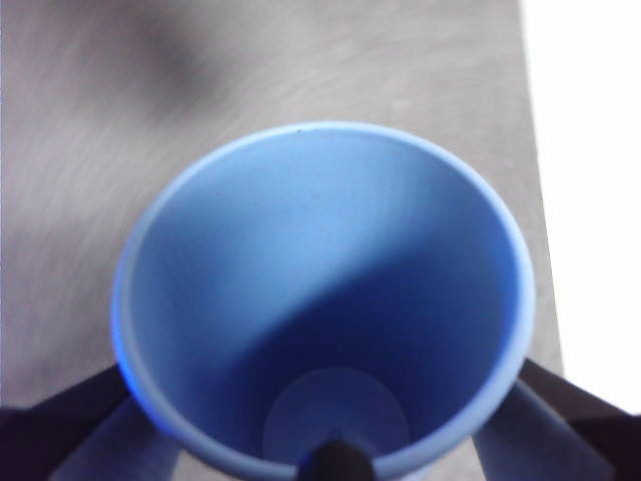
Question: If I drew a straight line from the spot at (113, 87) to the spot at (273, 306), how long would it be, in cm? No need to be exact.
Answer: about 14 centimeters

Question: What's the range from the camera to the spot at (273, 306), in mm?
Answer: about 133 millimeters

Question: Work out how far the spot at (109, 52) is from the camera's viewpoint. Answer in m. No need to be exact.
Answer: about 0.20 meters

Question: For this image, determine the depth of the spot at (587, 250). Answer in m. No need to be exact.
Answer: about 0.71 meters

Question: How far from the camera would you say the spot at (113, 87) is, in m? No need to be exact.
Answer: about 0.20 meters

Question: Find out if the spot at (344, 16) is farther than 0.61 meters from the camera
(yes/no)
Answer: no

